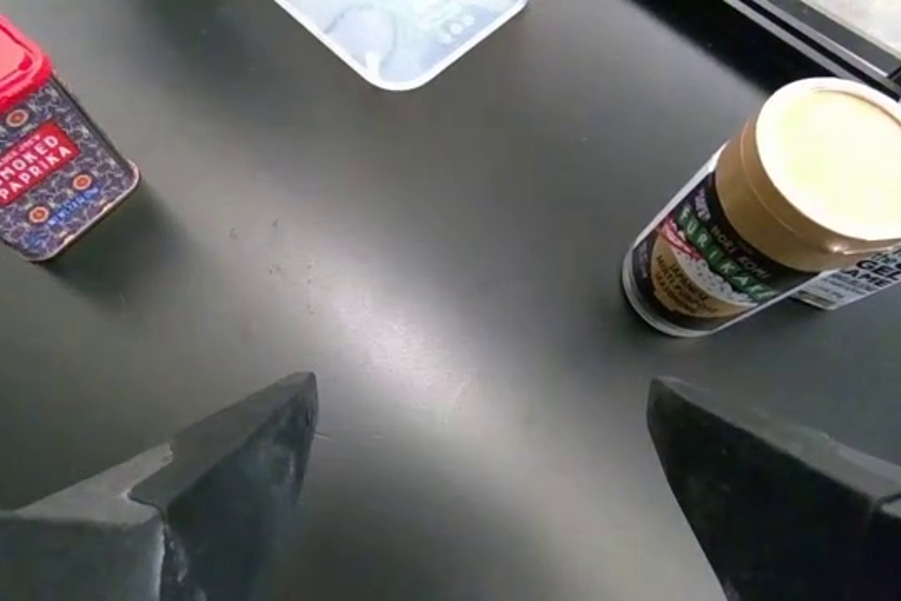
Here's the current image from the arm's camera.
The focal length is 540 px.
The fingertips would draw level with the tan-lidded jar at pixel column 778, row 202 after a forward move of 3 inches.
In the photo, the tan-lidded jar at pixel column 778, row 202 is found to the right of the gripper.
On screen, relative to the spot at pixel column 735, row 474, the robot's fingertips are higher.
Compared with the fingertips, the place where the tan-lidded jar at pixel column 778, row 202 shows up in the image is higher.
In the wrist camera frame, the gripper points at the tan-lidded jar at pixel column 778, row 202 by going up.
